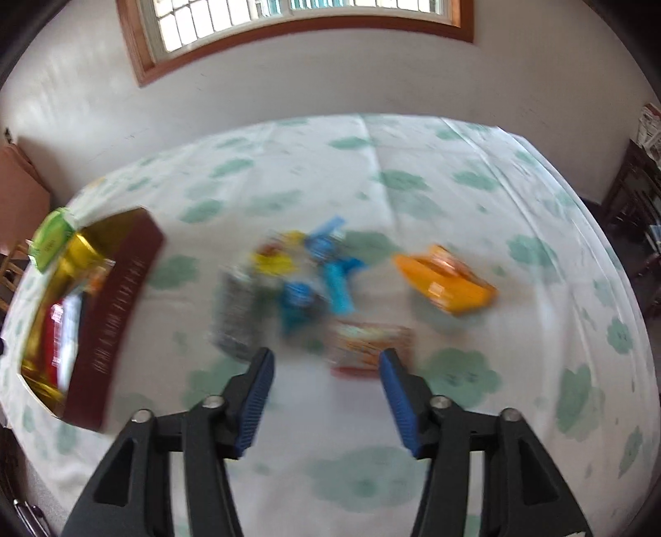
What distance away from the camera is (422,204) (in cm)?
23.9

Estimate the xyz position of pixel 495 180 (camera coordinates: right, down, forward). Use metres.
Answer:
(0.228, -0.141, 0.262)

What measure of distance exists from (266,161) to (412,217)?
22.1 centimetres

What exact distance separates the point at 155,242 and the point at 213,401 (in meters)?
0.23

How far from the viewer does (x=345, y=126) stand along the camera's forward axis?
37.2 cm

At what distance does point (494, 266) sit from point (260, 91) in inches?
44.56

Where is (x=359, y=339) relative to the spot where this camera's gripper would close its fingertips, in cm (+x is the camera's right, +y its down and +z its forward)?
(1.8, -0.6, 1.3)

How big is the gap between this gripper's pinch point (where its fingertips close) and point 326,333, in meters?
0.04

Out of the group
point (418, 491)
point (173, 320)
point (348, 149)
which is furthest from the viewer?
point (348, 149)

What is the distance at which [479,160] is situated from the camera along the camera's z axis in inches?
11.43

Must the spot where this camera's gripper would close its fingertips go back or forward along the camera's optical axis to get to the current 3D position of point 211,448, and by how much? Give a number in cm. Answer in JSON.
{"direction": "back", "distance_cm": 7.5}

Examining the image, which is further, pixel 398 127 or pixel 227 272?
pixel 398 127

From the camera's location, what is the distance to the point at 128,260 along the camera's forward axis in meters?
0.19

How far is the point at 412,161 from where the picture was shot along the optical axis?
0.29 m

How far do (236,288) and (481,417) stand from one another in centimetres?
15.0

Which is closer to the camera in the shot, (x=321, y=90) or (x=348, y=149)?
(x=348, y=149)

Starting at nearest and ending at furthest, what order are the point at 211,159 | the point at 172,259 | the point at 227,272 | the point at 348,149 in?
1. the point at 227,272
2. the point at 172,259
3. the point at 348,149
4. the point at 211,159

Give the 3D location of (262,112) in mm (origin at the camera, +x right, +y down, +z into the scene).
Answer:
(-283, -775, 918)

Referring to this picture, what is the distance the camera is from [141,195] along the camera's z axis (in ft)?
1.10

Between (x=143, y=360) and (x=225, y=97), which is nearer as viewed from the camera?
(x=143, y=360)

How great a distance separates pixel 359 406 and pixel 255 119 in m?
1.21

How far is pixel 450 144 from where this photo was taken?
31.9cm

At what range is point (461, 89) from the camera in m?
0.74

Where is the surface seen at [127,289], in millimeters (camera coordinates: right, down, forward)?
(-189, 4, 188)

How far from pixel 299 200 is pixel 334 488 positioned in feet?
0.84

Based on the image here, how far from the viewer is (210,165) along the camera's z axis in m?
0.34

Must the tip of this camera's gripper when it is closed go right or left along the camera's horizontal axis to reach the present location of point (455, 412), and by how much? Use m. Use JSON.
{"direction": "right", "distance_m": 0.042}
